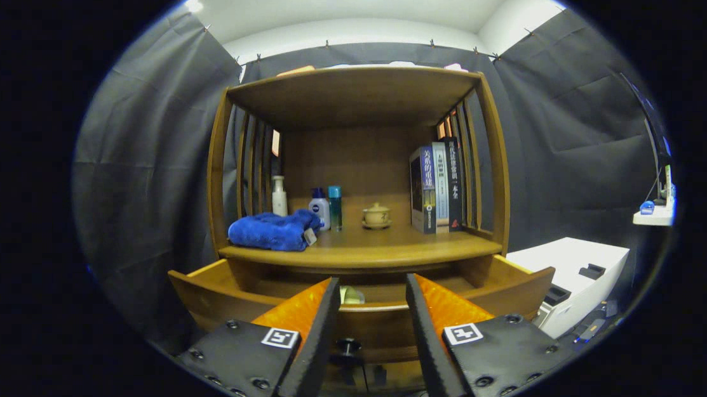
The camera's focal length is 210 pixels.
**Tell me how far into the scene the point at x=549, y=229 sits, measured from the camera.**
0.80 metres or so.

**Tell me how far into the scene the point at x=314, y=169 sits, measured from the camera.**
0.70 metres or so.

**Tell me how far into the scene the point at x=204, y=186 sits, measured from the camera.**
0.97 metres or so.

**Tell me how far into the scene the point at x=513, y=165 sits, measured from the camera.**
0.99 metres or so.

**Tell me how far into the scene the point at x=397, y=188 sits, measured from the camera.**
0.67 metres or so.

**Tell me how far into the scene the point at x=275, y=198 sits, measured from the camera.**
0.61 metres or so.

